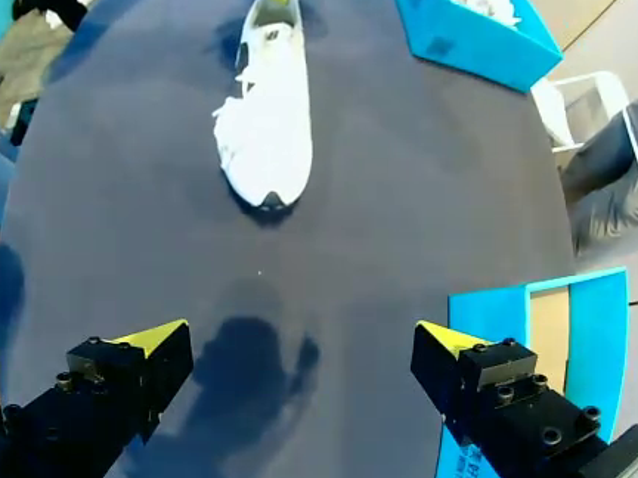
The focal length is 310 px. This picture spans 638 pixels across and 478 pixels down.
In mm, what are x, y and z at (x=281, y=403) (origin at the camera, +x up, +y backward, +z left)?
(-190, -321, 41)

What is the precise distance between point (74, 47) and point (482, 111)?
753 millimetres

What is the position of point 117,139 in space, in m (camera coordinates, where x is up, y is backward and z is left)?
(0.130, -0.338, 0.270)

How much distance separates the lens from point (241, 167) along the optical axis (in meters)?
0.317

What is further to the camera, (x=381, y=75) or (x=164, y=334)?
(x=381, y=75)

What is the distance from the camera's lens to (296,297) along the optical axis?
0.349 m

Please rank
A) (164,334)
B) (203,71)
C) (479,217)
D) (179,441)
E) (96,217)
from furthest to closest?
(479,217)
(203,71)
(96,217)
(179,441)
(164,334)

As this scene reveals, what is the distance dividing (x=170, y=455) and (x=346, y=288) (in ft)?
1.001

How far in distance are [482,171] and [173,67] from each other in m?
0.506

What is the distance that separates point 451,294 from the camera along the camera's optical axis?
15.32 inches

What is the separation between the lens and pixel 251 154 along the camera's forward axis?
1.022ft

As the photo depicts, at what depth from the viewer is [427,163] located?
42.2cm

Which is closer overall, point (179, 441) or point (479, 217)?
point (179, 441)

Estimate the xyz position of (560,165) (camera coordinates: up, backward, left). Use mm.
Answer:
(341, -1215, -1252)

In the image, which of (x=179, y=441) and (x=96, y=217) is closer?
(x=179, y=441)

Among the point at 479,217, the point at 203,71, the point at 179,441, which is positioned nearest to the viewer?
the point at 179,441

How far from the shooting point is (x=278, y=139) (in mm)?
312

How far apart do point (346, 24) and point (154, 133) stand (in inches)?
14.81

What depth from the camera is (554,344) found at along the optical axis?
0.407 m

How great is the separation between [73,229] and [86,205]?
0.036 metres

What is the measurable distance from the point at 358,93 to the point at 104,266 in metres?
0.420

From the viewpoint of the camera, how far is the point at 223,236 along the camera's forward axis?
1.134 ft

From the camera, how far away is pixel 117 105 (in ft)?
1.136
